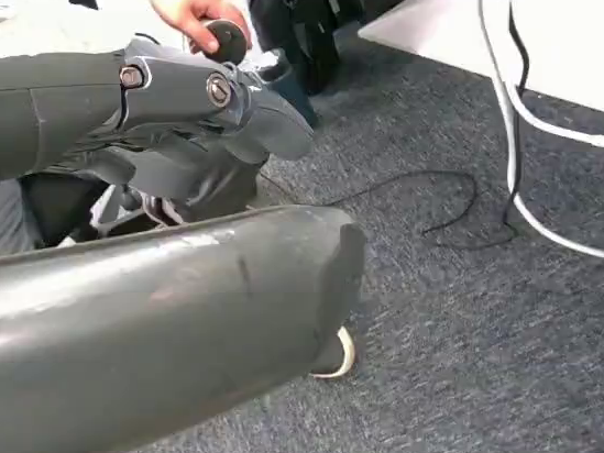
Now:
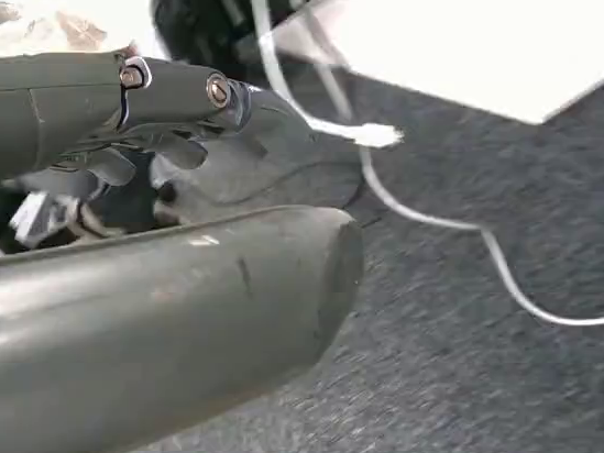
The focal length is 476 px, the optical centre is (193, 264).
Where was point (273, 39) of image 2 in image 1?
[374, 30]
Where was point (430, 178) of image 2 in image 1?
[563, 198]
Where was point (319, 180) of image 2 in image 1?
[423, 189]
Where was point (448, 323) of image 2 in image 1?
[582, 371]
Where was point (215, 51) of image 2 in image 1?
[312, 39]
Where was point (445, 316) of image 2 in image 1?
[577, 361]
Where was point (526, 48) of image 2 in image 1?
out of view
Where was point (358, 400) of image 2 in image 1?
[461, 445]
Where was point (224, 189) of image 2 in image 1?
[311, 190]
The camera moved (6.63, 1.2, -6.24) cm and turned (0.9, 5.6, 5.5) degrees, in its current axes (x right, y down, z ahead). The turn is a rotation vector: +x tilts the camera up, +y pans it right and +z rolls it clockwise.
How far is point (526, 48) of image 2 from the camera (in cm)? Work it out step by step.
In image 1: out of view, so can't triangulate
Estimated depth ≈ 90.1 cm
